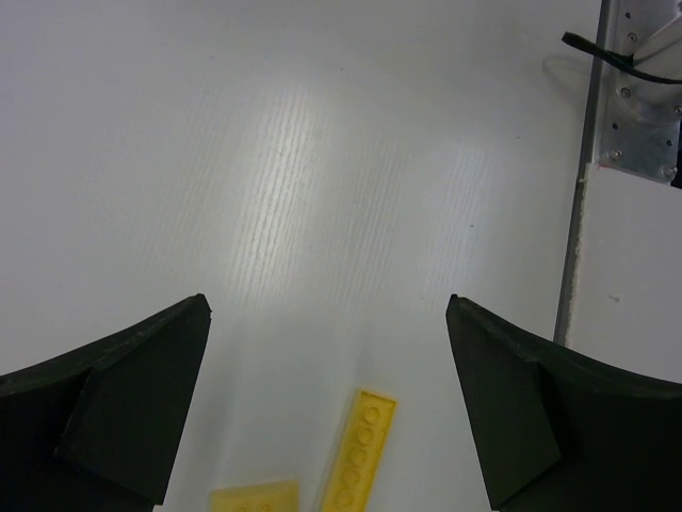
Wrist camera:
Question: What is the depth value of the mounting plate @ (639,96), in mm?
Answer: Approx. 390 mm.

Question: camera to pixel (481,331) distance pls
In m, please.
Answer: Approx. 0.115 m.

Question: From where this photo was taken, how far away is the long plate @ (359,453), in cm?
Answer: Approx. 31.4 cm.

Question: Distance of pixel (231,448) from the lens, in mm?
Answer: Approx. 307 mm.

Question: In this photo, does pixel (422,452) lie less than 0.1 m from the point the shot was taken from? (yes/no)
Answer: No.

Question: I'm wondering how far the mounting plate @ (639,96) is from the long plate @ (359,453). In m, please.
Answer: Approx. 0.409 m.

